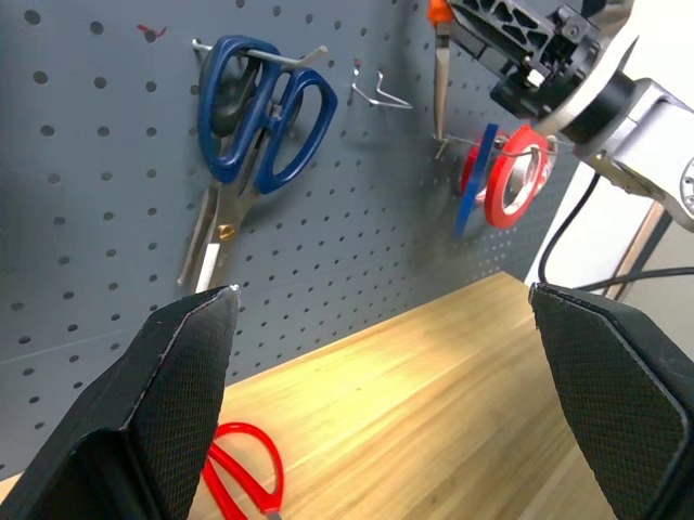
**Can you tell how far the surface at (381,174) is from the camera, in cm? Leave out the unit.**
37.9

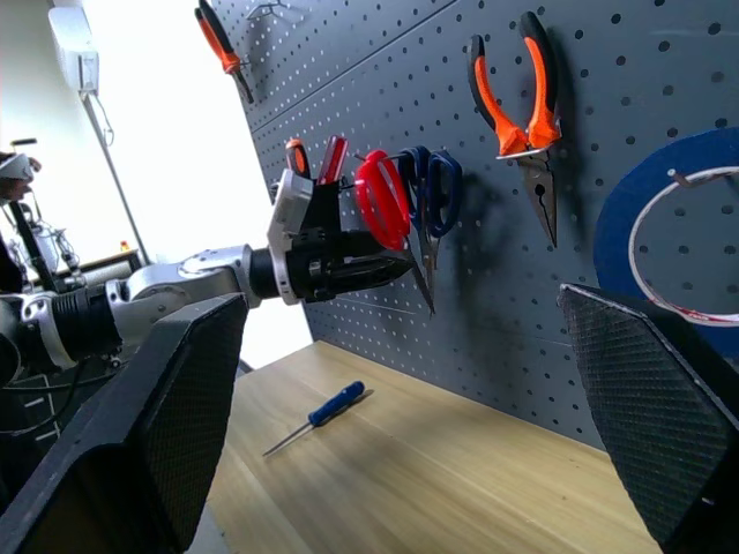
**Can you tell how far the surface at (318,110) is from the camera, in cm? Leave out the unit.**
57.4

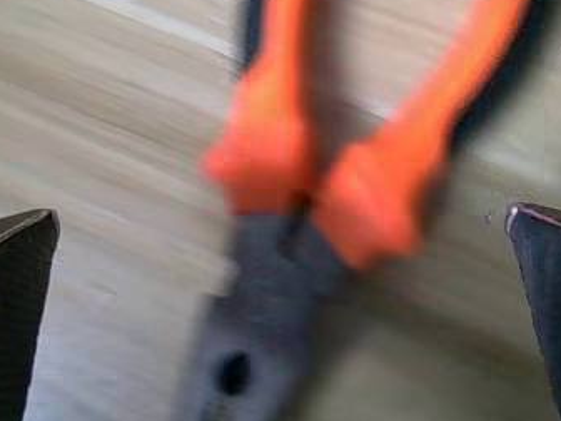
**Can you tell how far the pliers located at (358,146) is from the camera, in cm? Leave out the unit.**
11.9

